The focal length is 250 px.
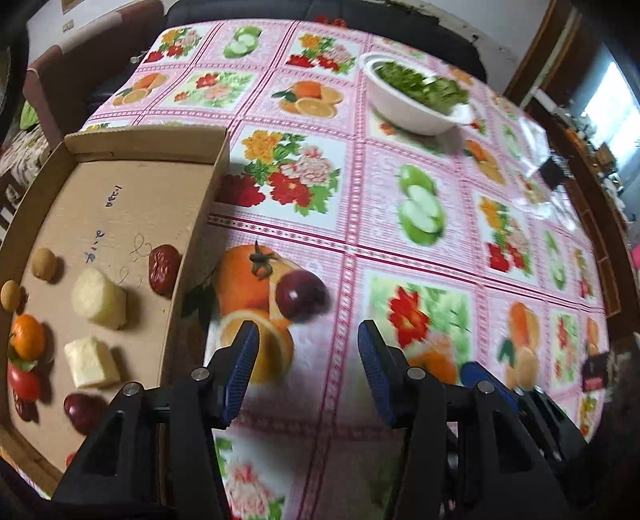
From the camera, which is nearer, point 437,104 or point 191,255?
point 191,255

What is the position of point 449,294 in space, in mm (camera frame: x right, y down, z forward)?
(109, 25, 168)

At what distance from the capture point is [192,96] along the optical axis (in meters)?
0.22

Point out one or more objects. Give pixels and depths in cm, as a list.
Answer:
- bowl [416,107]: 18.6 cm
- plum [300,294]: 13.2 cm
- date [161,263]: 12.6 cm
- tablecloth [400,248]: 17.7 cm
- cardboard tray [119,208]: 15.1 cm

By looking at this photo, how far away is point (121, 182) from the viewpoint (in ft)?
0.53

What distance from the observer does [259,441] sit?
0.370 feet

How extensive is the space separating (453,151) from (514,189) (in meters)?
0.12

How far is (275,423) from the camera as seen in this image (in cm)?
11.9

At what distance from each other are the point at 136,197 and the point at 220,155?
3.27 inches

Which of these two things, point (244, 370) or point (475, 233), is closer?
point (244, 370)

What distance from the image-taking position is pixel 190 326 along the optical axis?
0.440 feet

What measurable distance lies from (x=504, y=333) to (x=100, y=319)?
0.968 ft

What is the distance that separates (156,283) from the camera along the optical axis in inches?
4.87

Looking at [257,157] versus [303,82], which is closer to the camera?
[257,157]

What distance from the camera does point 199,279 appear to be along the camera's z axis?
0.480 feet

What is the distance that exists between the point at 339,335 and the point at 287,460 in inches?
3.35

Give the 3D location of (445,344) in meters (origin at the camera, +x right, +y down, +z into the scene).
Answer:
(0.099, 0.059, 0.151)

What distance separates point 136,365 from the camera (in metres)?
0.11
